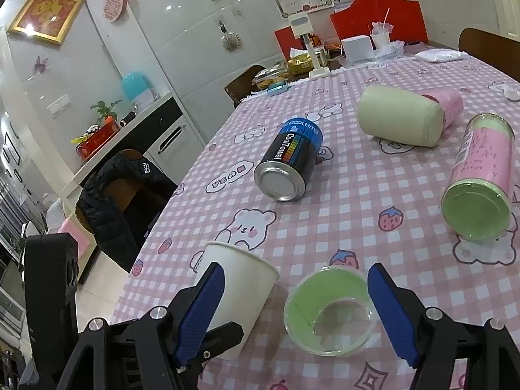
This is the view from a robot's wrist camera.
- In photo terms, if a rope tied to the cream roll is pulled leftwards, does the cream roll move toward the centre or away from the centre?
a: toward the centre b: away from the centre
- a: toward the centre
- Would shoving the pink-and-green canister leftward bring it closer to the middle of the picture?
a: no b: yes
- b: yes
- Counting items across the picture from one side, which side, left or right, should you count from for the cream roll to be counted before the pink-and-green canister?
a: right b: left
- b: left
